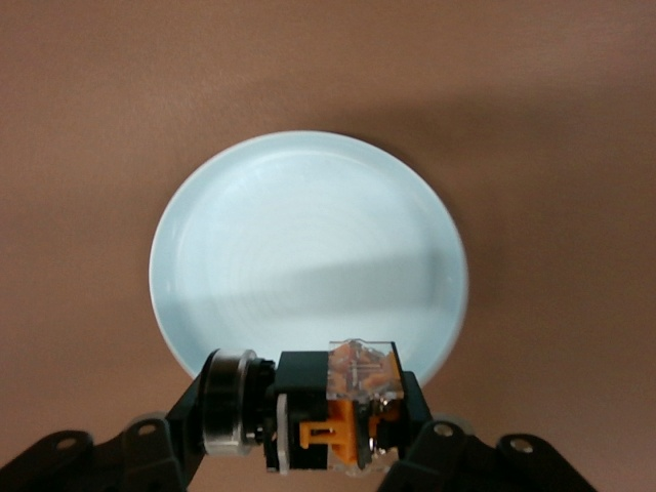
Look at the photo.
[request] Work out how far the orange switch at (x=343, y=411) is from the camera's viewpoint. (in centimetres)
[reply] About 11.9 cm
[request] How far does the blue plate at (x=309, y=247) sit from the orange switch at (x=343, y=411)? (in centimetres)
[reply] About 13.2 cm
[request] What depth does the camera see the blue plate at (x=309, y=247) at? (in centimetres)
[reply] About 24.0 cm
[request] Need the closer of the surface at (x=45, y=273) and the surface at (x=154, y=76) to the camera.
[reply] The surface at (x=154, y=76)
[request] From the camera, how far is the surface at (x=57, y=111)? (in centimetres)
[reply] About 22.3 cm
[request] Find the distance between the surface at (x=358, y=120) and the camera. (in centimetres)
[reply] About 22.1 cm
